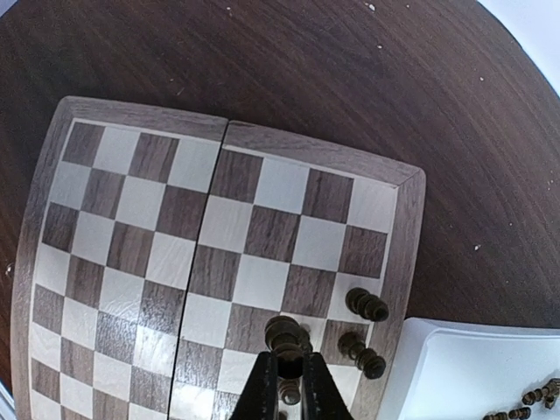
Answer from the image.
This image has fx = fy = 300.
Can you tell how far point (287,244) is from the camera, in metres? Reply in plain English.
The z-distance from the camera to point (287,244) is 0.180 metres.
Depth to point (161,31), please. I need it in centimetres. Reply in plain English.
Point (161,31) appears at a camera distance of 21.9 centimetres.
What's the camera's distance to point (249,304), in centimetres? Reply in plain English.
In this image, the depth of point (249,304) is roughly 17.3 centimetres.
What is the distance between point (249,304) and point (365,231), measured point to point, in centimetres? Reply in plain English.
The vector from point (249,304) to point (365,231) has a length of 8.6 centimetres.
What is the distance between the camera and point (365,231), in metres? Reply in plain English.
The range from the camera to point (365,231) is 0.187 metres.
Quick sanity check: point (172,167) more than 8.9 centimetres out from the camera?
Yes.
